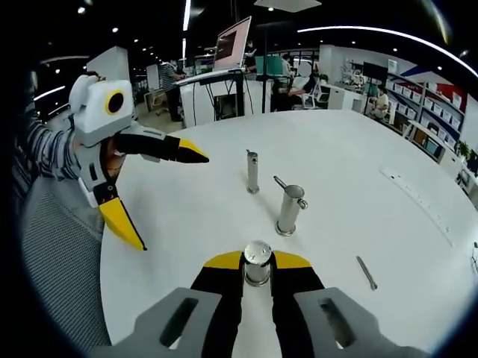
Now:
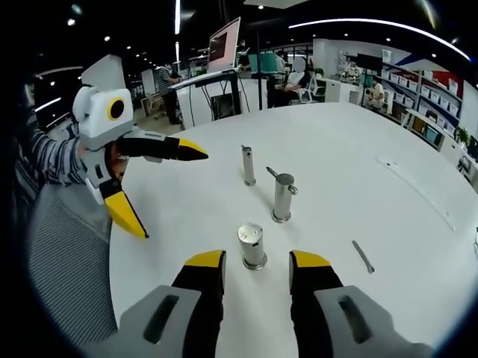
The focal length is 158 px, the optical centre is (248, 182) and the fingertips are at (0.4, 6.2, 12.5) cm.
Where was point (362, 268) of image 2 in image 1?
[365, 284]
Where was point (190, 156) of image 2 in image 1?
[190, 158]
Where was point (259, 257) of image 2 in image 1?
[264, 275]
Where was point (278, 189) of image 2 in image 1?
[285, 202]
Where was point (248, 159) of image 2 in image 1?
[253, 166]
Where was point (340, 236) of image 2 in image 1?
[344, 251]
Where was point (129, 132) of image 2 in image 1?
[127, 128]
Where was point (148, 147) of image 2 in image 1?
[146, 145]
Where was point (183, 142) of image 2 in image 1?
[183, 143]
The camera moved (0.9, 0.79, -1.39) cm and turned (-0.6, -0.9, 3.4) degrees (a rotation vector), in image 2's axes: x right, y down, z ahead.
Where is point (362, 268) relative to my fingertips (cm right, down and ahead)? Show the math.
Match in image 1: (365, 284)
Lens distortion: too large to triangulate
Depth ≈ 12.9 cm
Right of the camera ≈ 13.4 cm
Down from the camera ≈ 10.2 cm
Offset = (right, down, depth) - fingertips = (13.4, 10.2, 12.9) - (0.4, 6.2, 12.5) = (13.0, 4.0, 0.4) cm
Between the fingers? no
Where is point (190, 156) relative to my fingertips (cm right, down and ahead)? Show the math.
Match in image 1: (190, 158)
Lens distortion: small
Without the rotation = (190, 158) rotated by (0.6, 0.9, -3.4) degrees = (191, 160)
Shift in y = 160 - 156 = 4 px, too small to triangulate
Depth ≈ 20.9 cm
Right of the camera ≈ -8.2 cm
Down from the camera ≈ -3.6 cm
Offset = (right, down, depth) - fingertips = (-8.2, -3.6, 20.9) - (0.4, 6.2, 12.5) = (-8.6, -9.8, 8.4) cm
Between the fingers? no
